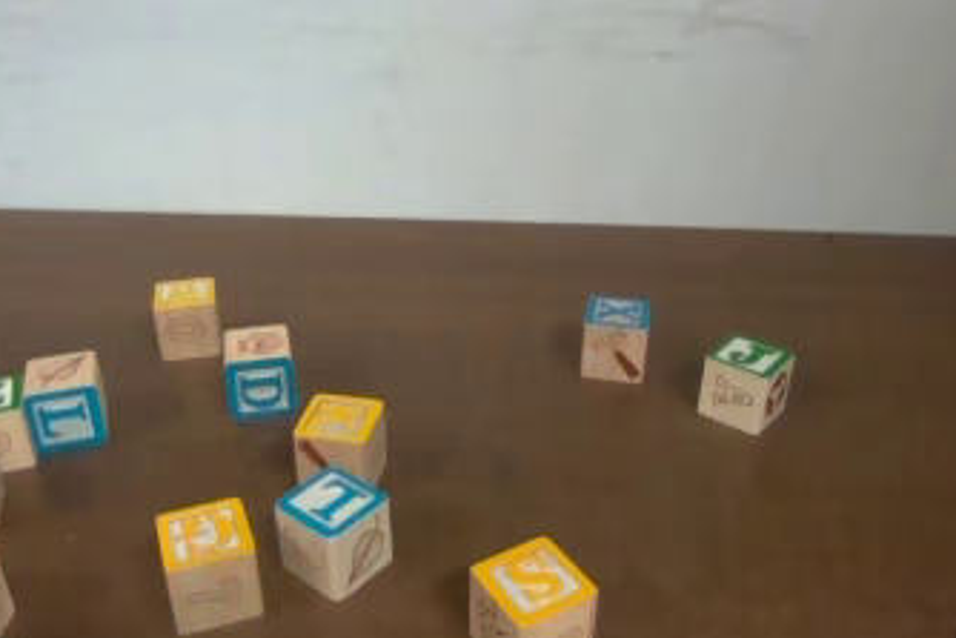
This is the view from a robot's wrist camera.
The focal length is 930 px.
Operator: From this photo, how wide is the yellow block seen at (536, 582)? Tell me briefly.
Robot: Probably around 29 mm.
